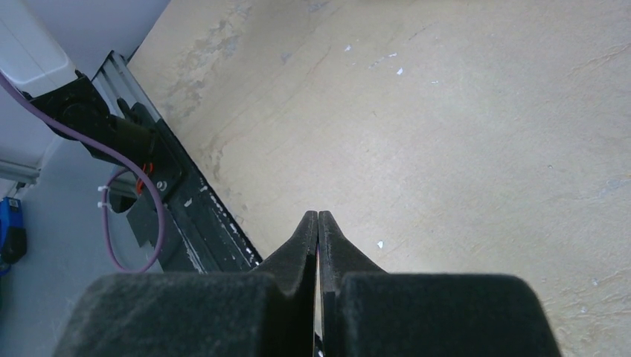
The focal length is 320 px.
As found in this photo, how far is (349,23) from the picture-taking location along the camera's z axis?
354mm

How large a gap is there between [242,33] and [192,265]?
315 mm

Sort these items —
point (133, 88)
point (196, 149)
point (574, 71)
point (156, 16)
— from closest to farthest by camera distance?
point (574, 71)
point (196, 149)
point (133, 88)
point (156, 16)

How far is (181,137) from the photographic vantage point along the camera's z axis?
1.485 feet

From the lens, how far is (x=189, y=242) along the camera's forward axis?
38.5 centimetres

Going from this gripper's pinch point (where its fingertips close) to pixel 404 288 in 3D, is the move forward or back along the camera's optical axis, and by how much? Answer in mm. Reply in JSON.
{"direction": "back", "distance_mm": 117}

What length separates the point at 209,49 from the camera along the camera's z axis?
475 mm

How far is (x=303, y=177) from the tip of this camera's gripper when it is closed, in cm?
18.6

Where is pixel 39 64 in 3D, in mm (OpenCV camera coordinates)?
(-286, -121, 323)

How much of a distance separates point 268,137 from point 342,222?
0.140 m

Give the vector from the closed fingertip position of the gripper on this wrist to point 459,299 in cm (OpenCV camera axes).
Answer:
(1.5, -0.4, -11.8)

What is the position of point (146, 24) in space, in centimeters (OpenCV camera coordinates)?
(-34.3, -31.1, 62.4)

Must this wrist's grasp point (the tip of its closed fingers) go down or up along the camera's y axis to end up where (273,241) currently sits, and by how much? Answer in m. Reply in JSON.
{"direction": "down", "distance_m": 0.044}

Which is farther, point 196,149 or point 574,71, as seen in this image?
point 196,149

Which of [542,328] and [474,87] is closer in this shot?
[542,328]

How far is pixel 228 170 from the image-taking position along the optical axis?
15.37 inches

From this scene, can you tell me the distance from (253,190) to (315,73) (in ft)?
0.488

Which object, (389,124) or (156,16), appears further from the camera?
(156,16)

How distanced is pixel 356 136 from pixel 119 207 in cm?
37.3

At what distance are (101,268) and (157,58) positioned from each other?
13.63 inches

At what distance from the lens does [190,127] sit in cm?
44.9

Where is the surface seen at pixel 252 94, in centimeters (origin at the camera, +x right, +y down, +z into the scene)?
(-8.6, -11.1, 40.3)

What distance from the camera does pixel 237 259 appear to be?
0.344 metres

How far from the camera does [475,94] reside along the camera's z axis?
0.880 feet

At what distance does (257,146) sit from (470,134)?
0.746 ft

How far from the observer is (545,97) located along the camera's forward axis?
242mm

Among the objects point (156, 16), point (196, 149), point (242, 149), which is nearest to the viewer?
point (242, 149)
